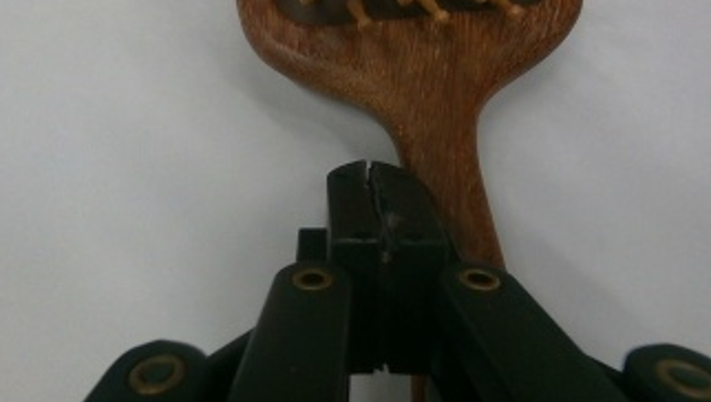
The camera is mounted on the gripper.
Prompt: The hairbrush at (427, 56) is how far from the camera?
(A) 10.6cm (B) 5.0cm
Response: (A) 10.6cm

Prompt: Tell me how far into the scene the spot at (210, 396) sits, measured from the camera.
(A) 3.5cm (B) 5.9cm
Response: (B) 5.9cm

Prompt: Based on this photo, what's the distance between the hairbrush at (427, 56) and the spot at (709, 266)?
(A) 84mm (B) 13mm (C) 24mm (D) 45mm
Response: (A) 84mm

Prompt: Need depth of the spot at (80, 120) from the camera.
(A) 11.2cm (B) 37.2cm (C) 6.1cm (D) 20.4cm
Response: (A) 11.2cm

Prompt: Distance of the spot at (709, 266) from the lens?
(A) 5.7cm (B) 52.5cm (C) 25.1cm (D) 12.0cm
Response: (D) 12.0cm

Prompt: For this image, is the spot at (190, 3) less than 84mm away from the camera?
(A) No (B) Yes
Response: (A) No

